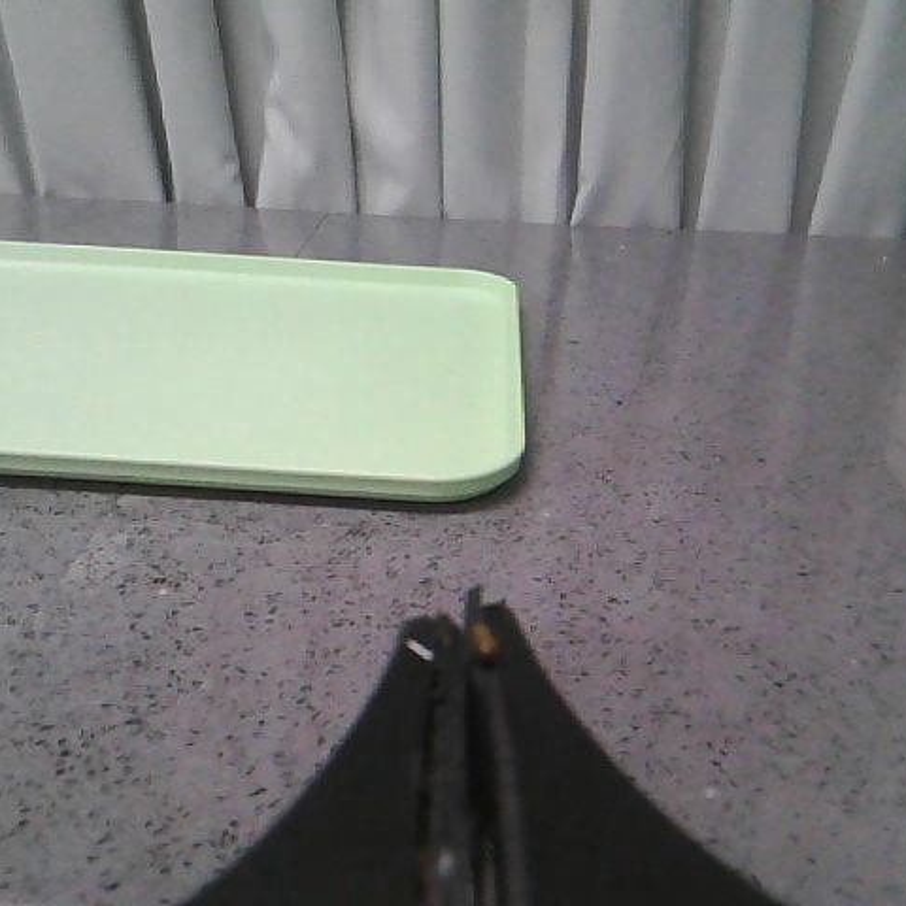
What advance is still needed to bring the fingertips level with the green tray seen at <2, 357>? About 308 millimeters
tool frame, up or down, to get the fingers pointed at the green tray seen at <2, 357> Down
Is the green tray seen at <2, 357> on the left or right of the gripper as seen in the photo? Left
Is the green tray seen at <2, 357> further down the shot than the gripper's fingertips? No
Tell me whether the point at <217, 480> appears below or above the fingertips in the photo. Above
